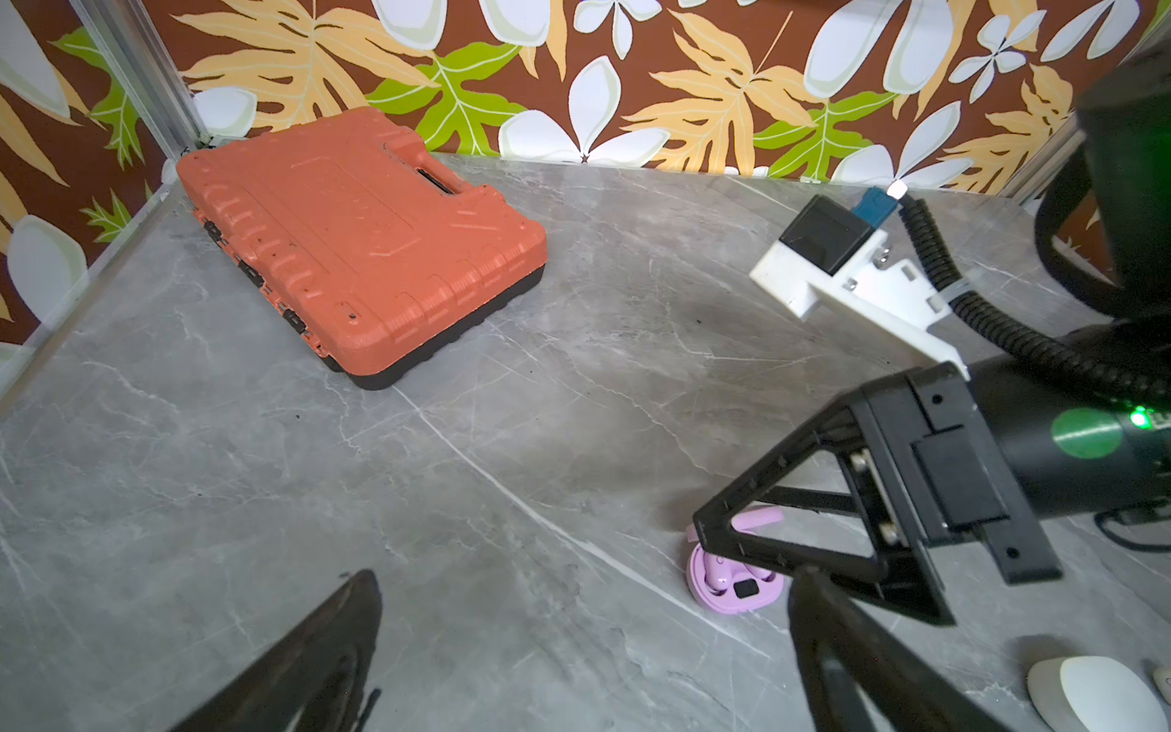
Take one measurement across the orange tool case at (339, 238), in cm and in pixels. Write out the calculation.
Physical size ≈ 19.6 cm
Edge pixels: (270, 301), (431, 156)
Size in the image = √((431 - 270)² + (301 - 156)²) = 217 px
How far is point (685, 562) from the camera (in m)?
0.27
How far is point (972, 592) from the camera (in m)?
0.28
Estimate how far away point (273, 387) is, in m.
0.30
